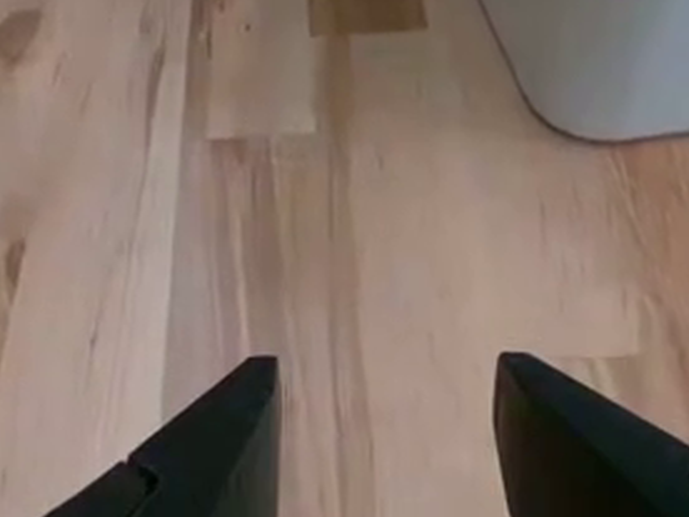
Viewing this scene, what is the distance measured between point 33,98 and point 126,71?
0.033 metres

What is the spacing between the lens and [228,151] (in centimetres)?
25.8

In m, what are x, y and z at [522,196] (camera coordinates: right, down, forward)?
(0.054, -0.019, 0.247)

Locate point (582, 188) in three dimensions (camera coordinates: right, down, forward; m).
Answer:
(0.073, -0.022, 0.249)

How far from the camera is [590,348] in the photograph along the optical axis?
0.707 ft

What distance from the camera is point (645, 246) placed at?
236mm

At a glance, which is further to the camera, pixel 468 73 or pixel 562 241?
pixel 468 73

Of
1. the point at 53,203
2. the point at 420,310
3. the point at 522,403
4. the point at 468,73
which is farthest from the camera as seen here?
the point at 468,73

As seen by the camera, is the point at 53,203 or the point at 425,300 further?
the point at 53,203

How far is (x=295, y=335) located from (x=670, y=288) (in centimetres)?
10.5

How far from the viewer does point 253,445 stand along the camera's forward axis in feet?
0.267

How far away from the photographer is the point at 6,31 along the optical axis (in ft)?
0.968

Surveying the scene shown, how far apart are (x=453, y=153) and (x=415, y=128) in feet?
0.052

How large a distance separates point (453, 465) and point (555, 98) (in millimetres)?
121

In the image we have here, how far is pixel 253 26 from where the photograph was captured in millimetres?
295

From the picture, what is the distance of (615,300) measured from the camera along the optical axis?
0.736 ft

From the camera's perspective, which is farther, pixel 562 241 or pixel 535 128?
pixel 535 128

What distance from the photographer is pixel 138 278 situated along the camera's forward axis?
0.228m

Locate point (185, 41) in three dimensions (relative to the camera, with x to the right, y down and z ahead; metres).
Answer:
(-0.058, -0.079, 0.291)

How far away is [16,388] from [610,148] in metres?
0.191

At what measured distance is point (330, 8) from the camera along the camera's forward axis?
0.301 metres

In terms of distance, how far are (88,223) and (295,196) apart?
63mm

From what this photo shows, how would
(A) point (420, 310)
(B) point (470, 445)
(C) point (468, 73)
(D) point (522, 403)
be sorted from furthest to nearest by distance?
(C) point (468, 73) > (A) point (420, 310) > (B) point (470, 445) > (D) point (522, 403)
